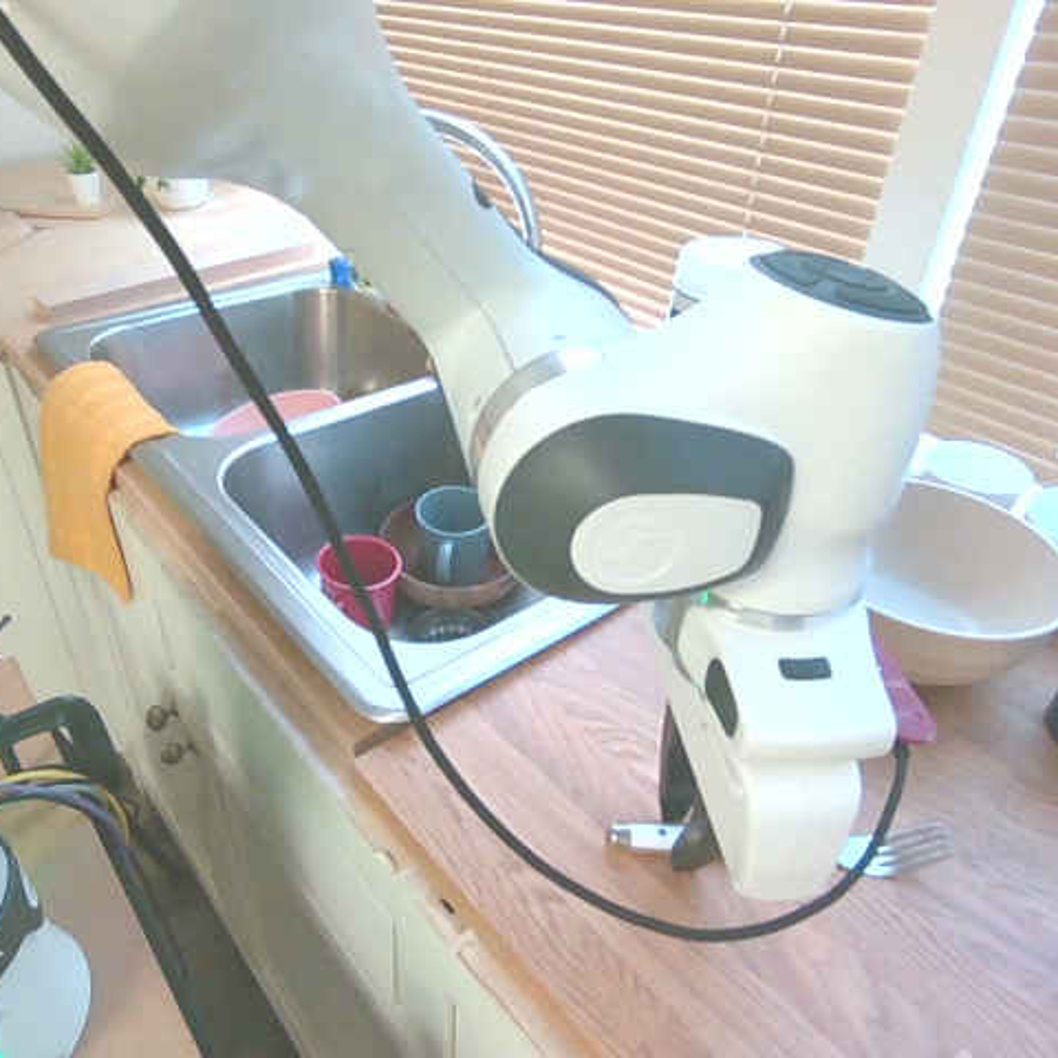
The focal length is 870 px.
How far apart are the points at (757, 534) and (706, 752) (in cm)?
15.1
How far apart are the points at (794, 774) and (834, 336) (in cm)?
17.5
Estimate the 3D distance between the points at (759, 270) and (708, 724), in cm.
21.5
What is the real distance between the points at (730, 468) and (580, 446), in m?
0.052
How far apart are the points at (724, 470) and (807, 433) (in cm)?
3.9
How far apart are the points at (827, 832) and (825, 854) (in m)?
0.012
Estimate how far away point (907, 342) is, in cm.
29.9
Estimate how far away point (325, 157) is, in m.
0.317
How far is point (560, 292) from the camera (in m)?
0.381
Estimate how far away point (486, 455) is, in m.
0.331
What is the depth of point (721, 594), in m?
0.364
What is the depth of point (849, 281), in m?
0.302
